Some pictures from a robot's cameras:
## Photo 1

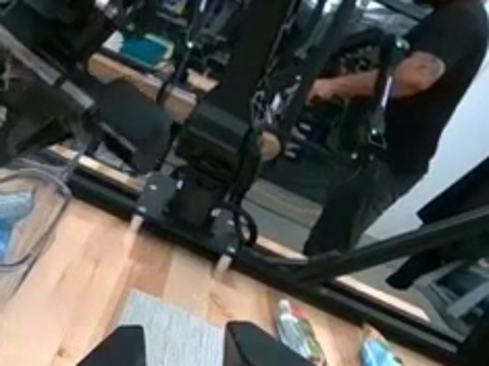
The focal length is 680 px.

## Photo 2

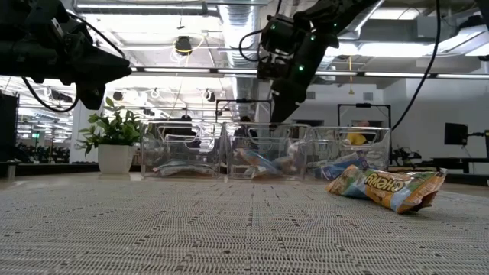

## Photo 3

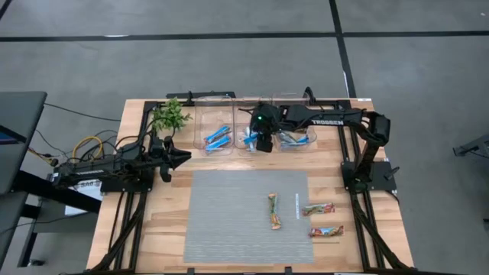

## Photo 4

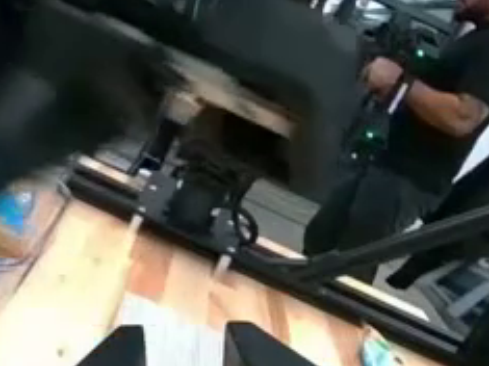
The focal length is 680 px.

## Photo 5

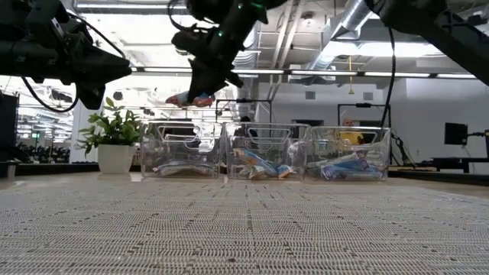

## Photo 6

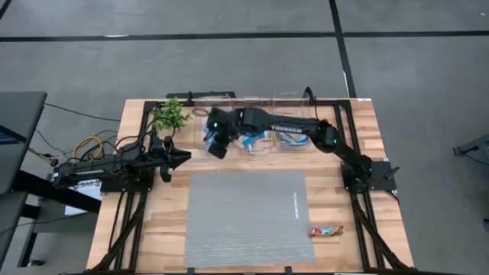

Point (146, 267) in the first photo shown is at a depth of 64.9 cm.
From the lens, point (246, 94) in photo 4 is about 18.7 cm away.
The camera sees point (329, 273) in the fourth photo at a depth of 78.3 cm.
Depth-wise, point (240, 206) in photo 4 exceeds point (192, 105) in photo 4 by 57.9 cm.
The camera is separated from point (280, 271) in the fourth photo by 77.3 cm.
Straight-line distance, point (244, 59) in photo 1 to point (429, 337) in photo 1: 39.2 cm.
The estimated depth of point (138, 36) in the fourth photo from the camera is 19.3 cm.
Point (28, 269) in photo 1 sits 52.0 cm from the camera.
